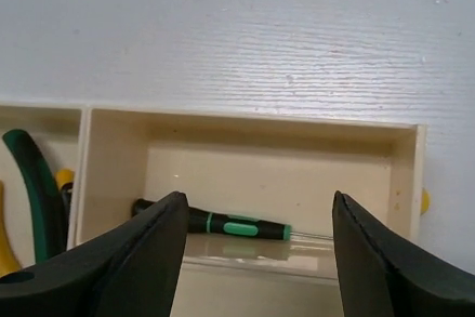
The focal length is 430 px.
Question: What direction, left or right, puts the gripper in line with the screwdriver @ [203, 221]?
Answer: Should be left.

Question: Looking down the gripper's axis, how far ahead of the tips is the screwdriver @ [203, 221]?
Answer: Roughly 53 mm.

